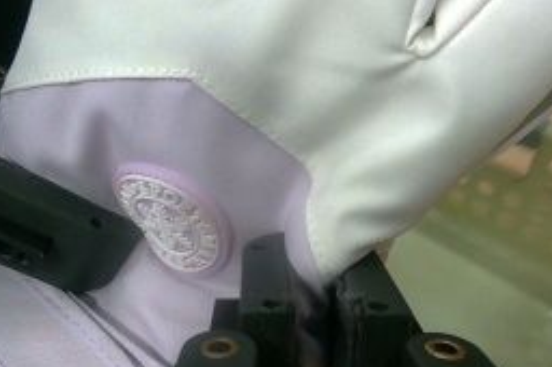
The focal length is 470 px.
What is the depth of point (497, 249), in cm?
26.5
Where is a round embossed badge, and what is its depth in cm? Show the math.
Pixel: (184, 229)
Opposite edges: (122, 168), (217, 263)
Apparent size = √((217 - 122)² + (263 - 168)²) = 134 px
Actual size ≈ 2.7 cm
Depth = focal length · actual size / apparent size = 470 · 2.7 / 134 = 9.5 cm
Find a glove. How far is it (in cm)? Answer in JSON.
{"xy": [244, 119], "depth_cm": 8.6}
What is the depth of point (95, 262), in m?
0.09
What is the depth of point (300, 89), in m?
0.08
